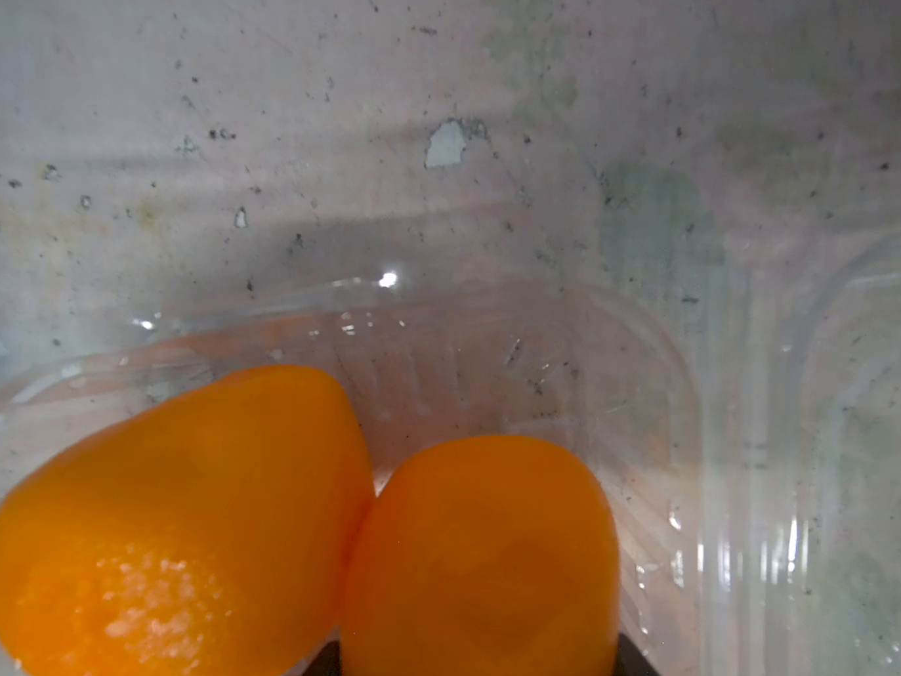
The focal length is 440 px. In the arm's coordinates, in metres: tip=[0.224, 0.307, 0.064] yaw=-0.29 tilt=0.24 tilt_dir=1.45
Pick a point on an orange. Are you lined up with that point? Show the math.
Orange: at (168, 550)
Spot straight below the gripper: (466, 652)
Error right in the picture: about -0.047 m
Error up in the picture: about 0.032 m
Picture right, in the arm's axes = (cos(yaw), sin(yaw)) = (cos(-0.29), sin(-0.29)) = (0.958, -0.286)
Picture up, in the arm's axes = (-sin(yaw), cos(yaw)) = (0.286, 0.958)
Move = error right * picture right + error up * picture up = -0.047 * (0.958, -0.286) + 0.032 * (0.286, 0.958) = (-0.036, 0.044) m
Target = tip + move = (0.224, 0.307) + (-0.036, 0.044) = (0.188, 0.351) m
Length of the move = sqrt((-0.036)^2 + 0.044^2) = 0.057 m
Lined up (within 0.02 m)? 0.057 >= 0.02, so no
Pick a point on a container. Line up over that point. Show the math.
Container: at (702, 239)
Spot straight below the gripper: (466, 652)
Error right in the picture: about 0.065 m
Error up in the picture: about 0.084 m
Picture right, in the arm's axes = (cos(yaw), sin(yaw)) = (cos(-0.29), sin(-0.29)) = (0.958, -0.286)
Picture up, in the arm's axes = (-sin(yaw), cos(yaw)) = (0.286, 0.958)
Move = error right * picture right + error up * picture up = 0.065 * (0.958, -0.286) + 0.084 * (0.286, 0.958) = (0.086, 0.062) m
Target = tip + move = (0.224, 0.307) + (0.086, 0.062) = (0.310, 0.369) m
Length of the move = sqrt(0.086^2 + 0.062^2) = 0.106 m
Lined up before the move (within 0.02 m)? 0.106 >= 0.02, so no
